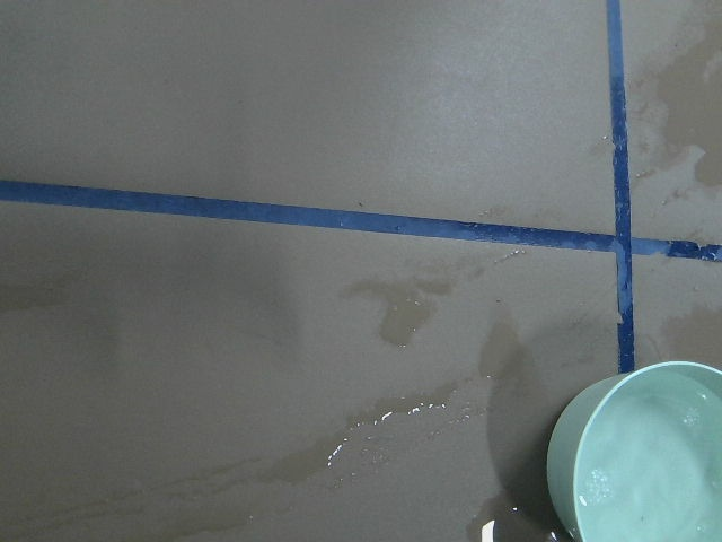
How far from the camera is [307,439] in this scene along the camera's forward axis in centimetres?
26.1

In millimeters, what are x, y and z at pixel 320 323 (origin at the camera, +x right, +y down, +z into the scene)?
(-21, 25, 268)

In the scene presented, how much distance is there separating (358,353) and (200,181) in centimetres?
11.9

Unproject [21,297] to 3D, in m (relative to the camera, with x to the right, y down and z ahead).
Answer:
(-0.158, 0.011, 0.243)

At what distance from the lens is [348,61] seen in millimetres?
288

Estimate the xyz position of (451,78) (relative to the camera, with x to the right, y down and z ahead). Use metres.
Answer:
(0.051, -0.111, 0.299)

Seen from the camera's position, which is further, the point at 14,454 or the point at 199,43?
the point at 199,43

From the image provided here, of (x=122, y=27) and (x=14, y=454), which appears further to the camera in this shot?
(x=122, y=27)

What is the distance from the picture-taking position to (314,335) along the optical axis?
267 millimetres

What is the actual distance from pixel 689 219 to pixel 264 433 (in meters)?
0.28

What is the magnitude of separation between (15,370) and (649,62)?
15.40 inches

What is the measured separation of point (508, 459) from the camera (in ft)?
0.91

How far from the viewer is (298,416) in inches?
10.27

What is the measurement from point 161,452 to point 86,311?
7.6 cm

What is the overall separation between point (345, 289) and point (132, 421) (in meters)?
0.12

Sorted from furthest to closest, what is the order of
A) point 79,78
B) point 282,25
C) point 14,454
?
1. point 282,25
2. point 79,78
3. point 14,454

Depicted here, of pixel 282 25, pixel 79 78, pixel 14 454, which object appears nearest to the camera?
pixel 14 454

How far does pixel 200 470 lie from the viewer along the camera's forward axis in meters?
0.25

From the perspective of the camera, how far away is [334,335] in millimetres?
269

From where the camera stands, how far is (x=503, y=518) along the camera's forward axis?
27.4 cm

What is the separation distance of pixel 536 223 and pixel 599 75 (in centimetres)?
10.4

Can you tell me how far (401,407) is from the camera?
0.27 m

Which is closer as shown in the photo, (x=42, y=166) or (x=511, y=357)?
(x=42, y=166)
